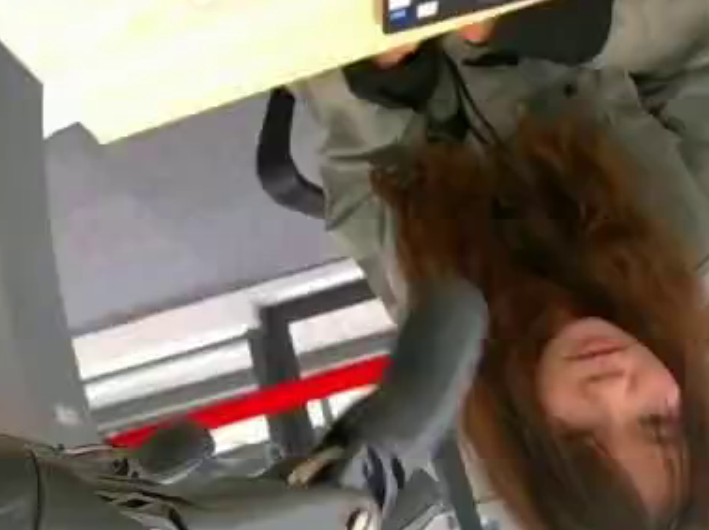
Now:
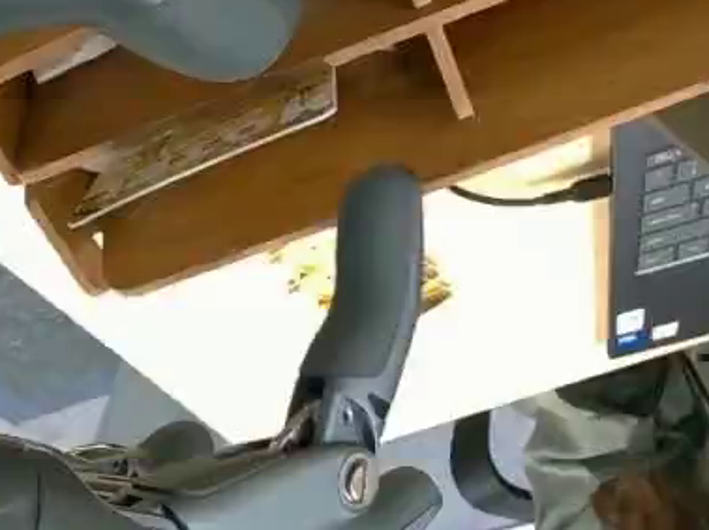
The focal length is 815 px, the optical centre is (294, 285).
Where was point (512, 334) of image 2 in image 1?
[306, 7]
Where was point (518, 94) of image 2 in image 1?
out of view
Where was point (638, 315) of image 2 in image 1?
out of view
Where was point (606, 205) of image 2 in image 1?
out of view
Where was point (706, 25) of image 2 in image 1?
out of view
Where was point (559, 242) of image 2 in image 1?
out of view
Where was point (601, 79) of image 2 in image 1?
out of view
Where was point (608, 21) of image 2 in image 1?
out of view
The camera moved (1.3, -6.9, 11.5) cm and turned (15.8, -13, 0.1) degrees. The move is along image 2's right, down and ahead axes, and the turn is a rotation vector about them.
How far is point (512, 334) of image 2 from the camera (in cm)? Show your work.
In image 1: (306, 7)
Lens distortion: small
Without the rotation = (306, 7) rotated by (-15.8, 13, -0.1) degrees = (490, 238)
Shift in y = 238 - 334 = -96 px
Pixels from centre = 238 - 285 = -47 px
Depth = (focal length * move down - pixels from centre * move ahead) / shift = (815 * (-6.9) - (-47) * 11.5) / (-96) = (-5623.5 - (-540.5)) / (-96) = -5083 / (-96) = 52.9 cm
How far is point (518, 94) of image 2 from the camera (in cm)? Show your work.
In image 1: out of view, so can't triangulate
Depth by eye ~ 18.6 cm
